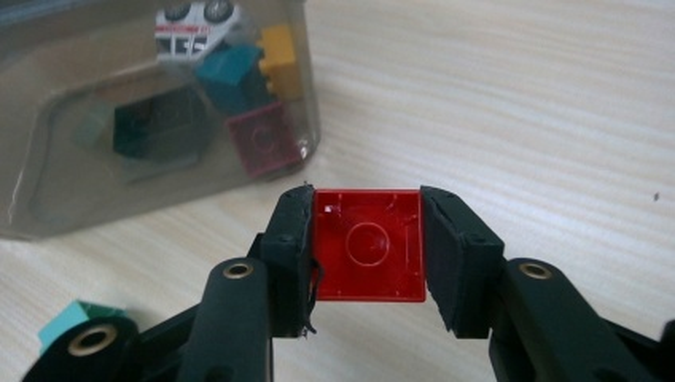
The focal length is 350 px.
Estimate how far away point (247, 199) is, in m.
0.20
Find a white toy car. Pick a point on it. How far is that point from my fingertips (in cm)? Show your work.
Where the fingertips would meet: at (364, 211), depth ≈ 11.2 cm
White toy car: at (195, 26), depth ≈ 20.4 cm
Forward = object depth - fingertip depth = 20.4 - 11.2 = 9.2 cm
Right of the fingertips ≈ -9.3 cm
Down from the fingertips ≈ -10.4 cm
Total distance = sqrt(forward^2 + right^2 + down^2) = sqrt(9.2^2 + (-9.3)^2 + (-10.4)^2) = 16.7 cm
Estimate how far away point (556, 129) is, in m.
0.20
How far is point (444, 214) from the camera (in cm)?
8.5
